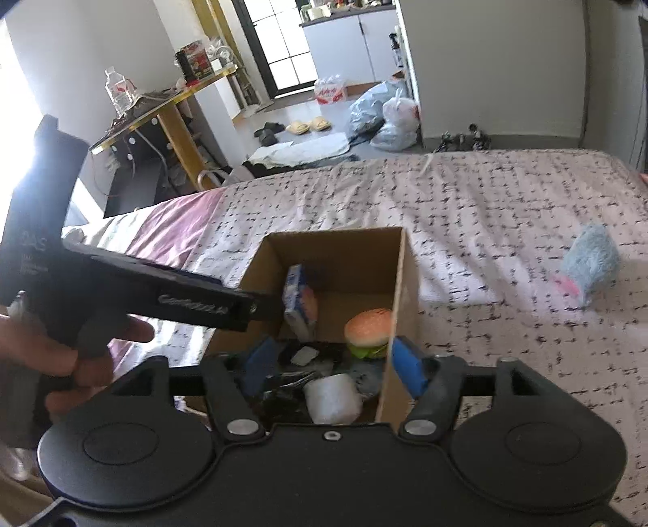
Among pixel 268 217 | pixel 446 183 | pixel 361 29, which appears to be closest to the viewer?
pixel 446 183

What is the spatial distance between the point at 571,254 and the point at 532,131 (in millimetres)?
1420

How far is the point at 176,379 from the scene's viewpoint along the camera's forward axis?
79mm

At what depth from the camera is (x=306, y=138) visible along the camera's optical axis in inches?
74.67

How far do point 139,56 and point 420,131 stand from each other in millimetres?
1652

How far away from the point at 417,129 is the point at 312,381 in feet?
4.880

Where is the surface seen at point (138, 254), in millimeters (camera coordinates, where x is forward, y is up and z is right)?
(620, 35, -465)

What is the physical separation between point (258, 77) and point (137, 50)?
1840 mm

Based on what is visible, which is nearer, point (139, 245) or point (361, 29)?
point (139, 245)

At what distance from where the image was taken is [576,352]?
0.769ft

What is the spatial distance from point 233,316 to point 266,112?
3.027 metres

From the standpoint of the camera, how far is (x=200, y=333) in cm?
39.1

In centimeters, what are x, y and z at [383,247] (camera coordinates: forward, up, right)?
(29.9, 2.2, 5.1)

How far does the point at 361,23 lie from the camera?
1.840m

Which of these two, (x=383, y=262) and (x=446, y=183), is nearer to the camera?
(x=383, y=262)

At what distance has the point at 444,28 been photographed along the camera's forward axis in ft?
3.141

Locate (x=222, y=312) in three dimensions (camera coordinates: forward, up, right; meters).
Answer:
(0.159, -0.024, -0.061)

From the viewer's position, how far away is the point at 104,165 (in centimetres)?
126.2

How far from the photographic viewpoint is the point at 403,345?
0.388ft

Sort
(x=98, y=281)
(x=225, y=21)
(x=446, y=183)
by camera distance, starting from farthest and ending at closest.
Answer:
(x=225, y=21) → (x=446, y=183) → (x=98, y=281)

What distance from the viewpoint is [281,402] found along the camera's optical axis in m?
0.248

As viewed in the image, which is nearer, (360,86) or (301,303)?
(301,303)

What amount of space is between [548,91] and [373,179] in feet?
4.309
